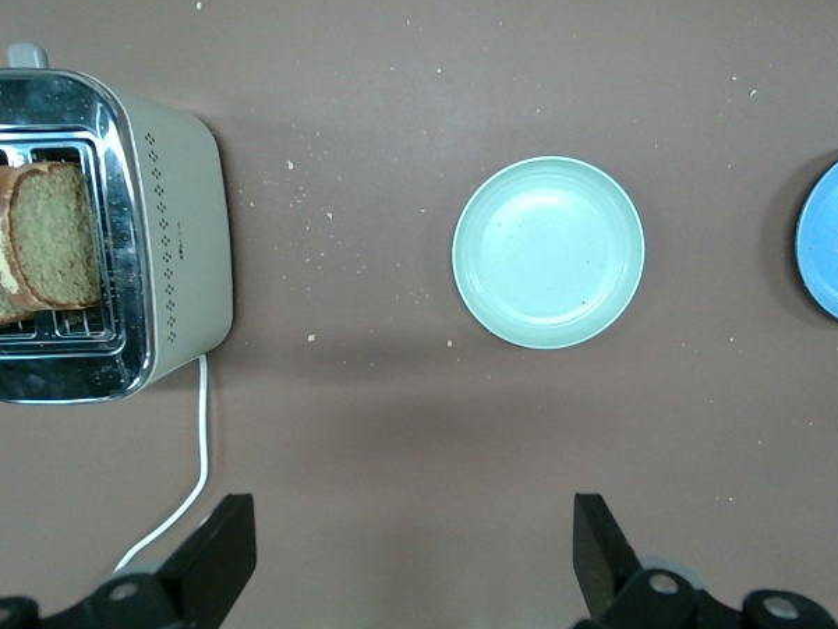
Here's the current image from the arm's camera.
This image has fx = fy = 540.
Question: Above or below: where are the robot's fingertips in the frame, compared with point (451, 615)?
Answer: above

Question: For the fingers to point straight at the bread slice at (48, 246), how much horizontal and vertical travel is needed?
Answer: left 26.9 cm; up 8.1 cm

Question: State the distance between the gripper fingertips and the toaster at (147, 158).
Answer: roughly 37.1 cm

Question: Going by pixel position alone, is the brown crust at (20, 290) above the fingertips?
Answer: yes

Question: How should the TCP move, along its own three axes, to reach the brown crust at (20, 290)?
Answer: left 27.8 cm; up 5.1 cm; forward 19.9 cm

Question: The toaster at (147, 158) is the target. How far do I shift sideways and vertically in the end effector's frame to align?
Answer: left 22.2 cm; up 14.8 cm

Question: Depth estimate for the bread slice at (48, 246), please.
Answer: roughly 37.1 cm

